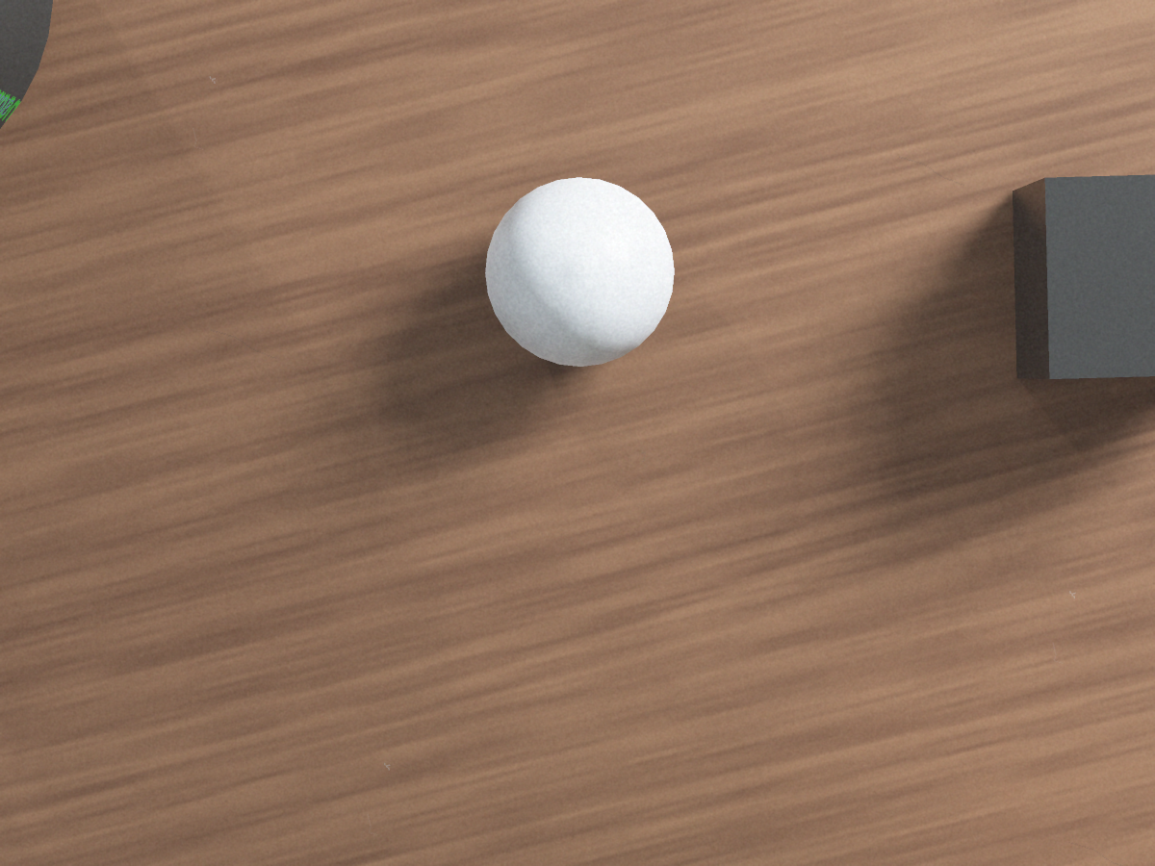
Question: What's the spatial distance between the ball near [579, 271] and point [934, 57]?
Answer: 3.9 inches

Question: is point [934, 57] closer than 44 inches to the camera
Answer: yes

Question: Can you tell how far the ball near [579, 271] is from the camera?
Answer: 21.6 inches

